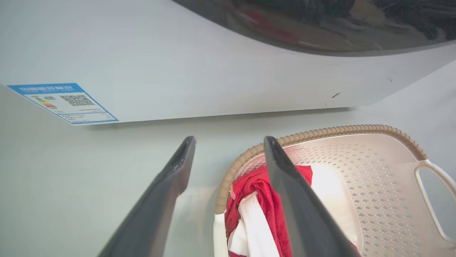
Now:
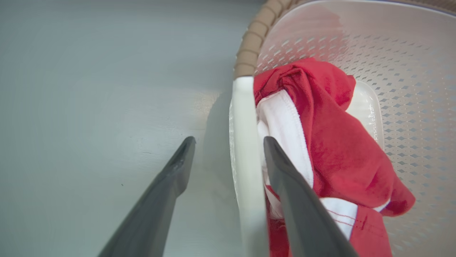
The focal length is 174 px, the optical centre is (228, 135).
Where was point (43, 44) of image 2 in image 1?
[86, 169]
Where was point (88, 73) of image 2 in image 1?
[118, 188]
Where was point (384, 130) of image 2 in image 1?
[354, 200]
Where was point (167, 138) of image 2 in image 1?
[178, 234]
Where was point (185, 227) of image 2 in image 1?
out of view
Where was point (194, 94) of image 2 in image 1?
[197, 194]
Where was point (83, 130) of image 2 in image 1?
[111, 235]
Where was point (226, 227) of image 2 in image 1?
out of view
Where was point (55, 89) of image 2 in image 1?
[92, 202]
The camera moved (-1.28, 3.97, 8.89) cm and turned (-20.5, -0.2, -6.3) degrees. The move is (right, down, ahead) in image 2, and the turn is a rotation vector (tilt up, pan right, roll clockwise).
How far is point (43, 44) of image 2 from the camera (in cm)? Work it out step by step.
In image 1: (86, 169)
Lens distortion: too large to triangulate
Depth ≈ 19.8 cm
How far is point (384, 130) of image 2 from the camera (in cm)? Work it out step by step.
In image 1: (354, 200)
Lens distortion: too large to triangulate
Depth ≈ 25.7 cm
